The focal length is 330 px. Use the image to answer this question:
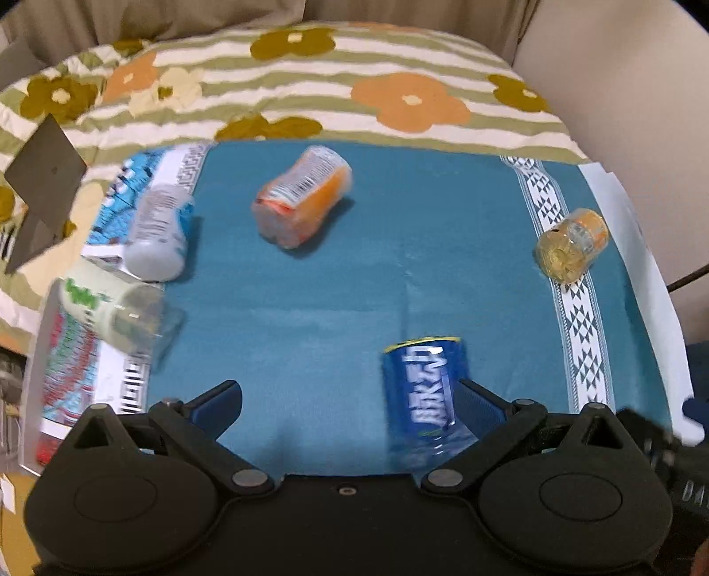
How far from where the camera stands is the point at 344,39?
75.7 cm

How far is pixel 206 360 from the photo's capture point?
0.25 metres

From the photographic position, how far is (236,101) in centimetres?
66.7

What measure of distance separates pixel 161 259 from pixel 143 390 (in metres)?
0.11

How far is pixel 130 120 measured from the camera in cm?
62.7

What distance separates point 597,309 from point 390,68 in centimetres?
79.9

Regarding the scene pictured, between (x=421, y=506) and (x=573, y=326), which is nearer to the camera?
(x=421, y=506)

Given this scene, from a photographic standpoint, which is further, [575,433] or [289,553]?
[575,433]

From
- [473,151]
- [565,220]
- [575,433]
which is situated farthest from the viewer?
[473,151]

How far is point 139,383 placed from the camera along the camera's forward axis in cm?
24.1

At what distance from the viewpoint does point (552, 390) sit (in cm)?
25.9

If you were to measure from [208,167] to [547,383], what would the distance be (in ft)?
1.39

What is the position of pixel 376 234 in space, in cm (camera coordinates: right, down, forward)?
(2.7, -6.9, 30.8)

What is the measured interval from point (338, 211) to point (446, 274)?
0.12 m

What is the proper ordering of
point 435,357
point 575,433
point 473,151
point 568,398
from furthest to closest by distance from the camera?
point 473,151 > point 568,398 > point 435,357 > point 575,433

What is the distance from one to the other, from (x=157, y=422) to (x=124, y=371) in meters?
0.22

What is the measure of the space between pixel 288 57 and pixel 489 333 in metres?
0.90

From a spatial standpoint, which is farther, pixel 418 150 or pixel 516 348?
pixel 418 150

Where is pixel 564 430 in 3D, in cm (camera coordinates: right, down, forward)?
(6.8, 3.8, 8.2)

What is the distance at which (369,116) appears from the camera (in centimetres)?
64.7

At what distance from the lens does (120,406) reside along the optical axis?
23.2cm

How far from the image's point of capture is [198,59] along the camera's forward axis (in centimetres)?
73.1

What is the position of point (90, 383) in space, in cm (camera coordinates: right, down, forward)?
(-24.2, 7.1, 23.5)
